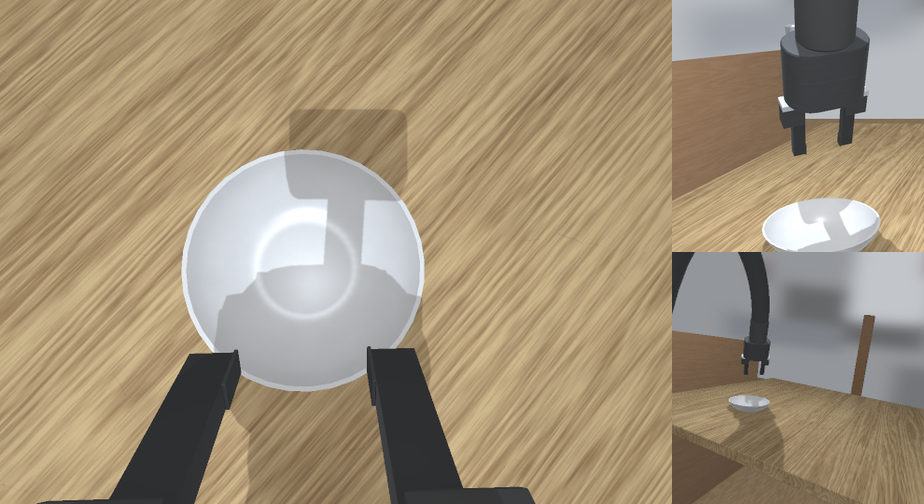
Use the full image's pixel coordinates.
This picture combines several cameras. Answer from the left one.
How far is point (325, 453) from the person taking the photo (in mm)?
252

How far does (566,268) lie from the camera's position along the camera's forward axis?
0.910ft

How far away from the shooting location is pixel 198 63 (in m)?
0.276

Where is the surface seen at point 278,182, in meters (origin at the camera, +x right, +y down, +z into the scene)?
(-0.041, -0.049, 0.252)

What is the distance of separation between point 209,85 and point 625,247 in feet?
1.149

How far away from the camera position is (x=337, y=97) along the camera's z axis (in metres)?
0.280

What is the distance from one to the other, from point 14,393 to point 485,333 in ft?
1.101

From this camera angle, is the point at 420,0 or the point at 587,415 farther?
the point at 420,0

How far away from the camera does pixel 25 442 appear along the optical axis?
24.1 cm

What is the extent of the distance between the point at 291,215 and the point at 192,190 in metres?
0.077

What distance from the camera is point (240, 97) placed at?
275 millimetres

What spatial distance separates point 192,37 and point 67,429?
30.0 cm

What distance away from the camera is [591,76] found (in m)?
0.296

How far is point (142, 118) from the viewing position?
0.268 metres

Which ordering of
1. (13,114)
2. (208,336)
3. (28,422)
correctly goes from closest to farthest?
(208,336) → (28,422) → (13,114)

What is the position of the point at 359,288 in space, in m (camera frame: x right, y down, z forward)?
(0.018, 0.027, 0.262)

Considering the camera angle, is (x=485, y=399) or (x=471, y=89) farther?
(x=471, y=89)
